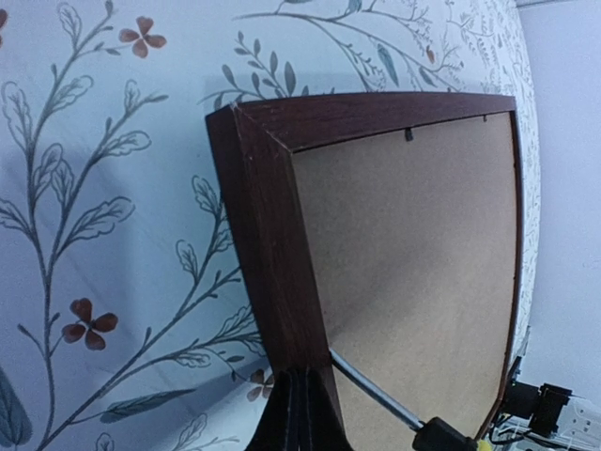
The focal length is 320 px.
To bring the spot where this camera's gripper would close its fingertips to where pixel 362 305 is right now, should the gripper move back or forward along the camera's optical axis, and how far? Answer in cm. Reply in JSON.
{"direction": "forward", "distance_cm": 2.6}

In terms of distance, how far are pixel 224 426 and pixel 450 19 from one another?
28.3 cm

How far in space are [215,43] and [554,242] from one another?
71.6 centimetres

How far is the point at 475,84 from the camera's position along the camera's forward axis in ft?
0.727

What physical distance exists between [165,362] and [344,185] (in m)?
0.080

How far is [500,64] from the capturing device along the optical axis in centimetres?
29.1

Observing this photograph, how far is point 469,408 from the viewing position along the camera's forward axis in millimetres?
272

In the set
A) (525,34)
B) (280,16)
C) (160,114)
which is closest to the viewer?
(160,114)

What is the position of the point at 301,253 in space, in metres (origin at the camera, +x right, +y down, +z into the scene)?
(0.001, 0.009, 0.088)

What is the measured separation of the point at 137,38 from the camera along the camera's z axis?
0.068m

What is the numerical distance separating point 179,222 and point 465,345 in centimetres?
23.5

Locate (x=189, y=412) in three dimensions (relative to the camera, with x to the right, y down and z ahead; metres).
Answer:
(-0.034, 0.059, 0.084)

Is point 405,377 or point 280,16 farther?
point 405,377

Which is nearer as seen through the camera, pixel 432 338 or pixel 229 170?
pixel 229 170

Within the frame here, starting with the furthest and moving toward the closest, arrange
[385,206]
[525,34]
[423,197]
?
1. [525,34]
2. [423,197]
3. [385,206]

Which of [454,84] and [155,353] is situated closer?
[155,353]

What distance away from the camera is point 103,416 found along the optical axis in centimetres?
6.6

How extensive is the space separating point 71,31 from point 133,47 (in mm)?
18

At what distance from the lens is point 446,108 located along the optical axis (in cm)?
15.0

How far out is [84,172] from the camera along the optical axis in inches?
2.51

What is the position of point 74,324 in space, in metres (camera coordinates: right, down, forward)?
(-0.055, 0.025, 0.063)

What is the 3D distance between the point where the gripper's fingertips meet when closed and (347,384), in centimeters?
3.4

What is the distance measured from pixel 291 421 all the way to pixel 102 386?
0.051 meters

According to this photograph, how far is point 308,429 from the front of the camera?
64 millimetres

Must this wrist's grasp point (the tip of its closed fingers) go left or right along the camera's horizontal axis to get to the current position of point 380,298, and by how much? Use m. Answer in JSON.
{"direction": "right", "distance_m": 0.034}

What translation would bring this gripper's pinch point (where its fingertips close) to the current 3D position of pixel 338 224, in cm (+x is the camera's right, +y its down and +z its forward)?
(1.3, -5.1, 1.4)

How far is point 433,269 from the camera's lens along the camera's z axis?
0.160 metres
